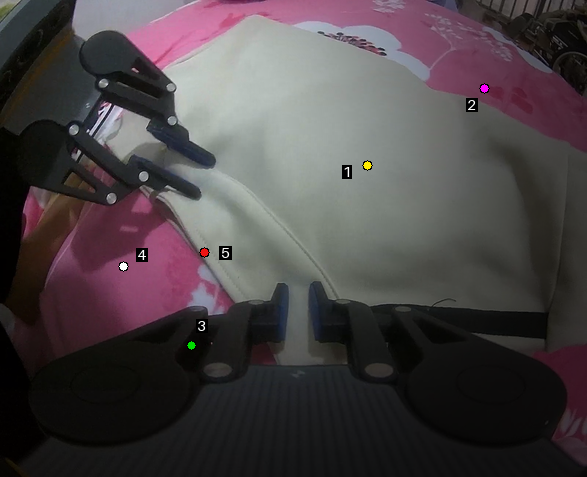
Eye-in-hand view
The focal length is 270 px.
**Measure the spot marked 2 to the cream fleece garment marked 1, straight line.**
33.4 cm

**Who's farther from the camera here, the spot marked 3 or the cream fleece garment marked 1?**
the cream fleece garment marked 1

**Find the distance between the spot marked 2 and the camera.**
30.4 cm

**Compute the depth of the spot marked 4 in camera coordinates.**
18.9 cm

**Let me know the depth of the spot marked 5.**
17.3 cm

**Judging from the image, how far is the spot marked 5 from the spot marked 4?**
8.3 cm

